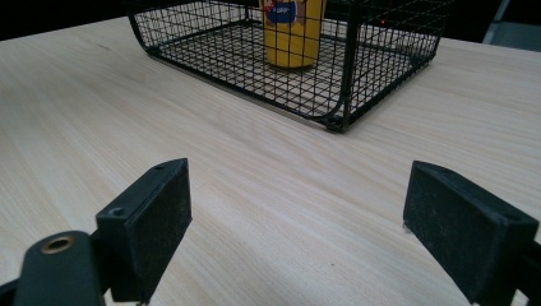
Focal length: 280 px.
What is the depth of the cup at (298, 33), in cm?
30.0
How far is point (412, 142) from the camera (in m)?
0.213
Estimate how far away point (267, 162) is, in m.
0.200
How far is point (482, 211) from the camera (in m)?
0.063
